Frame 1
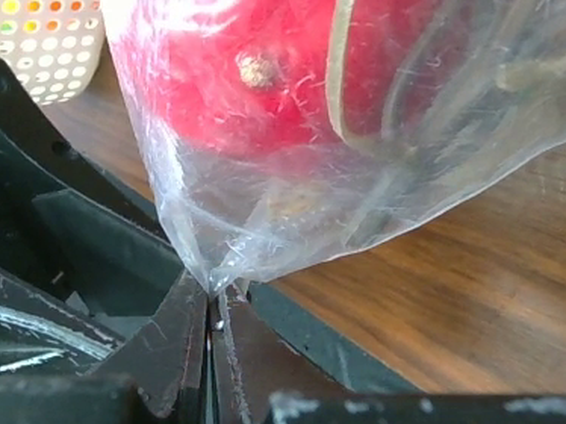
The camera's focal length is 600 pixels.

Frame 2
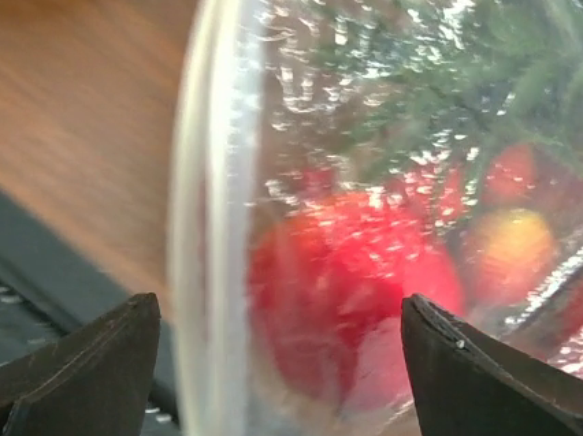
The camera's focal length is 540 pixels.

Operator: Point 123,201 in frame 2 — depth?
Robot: 250 mm
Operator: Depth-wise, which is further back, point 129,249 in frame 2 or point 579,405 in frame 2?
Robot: point 129,249 in frame 2
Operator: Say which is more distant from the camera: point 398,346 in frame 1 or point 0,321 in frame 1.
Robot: point 398,346 in frame 1
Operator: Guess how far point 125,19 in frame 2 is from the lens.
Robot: 241 mm
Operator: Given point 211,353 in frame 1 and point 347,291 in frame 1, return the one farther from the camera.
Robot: point 347,291 in frame 1
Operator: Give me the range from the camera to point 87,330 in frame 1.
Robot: 146 mm
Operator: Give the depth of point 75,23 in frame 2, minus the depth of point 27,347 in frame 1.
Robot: 86 mm
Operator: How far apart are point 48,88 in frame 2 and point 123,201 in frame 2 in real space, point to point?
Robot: 60 mm
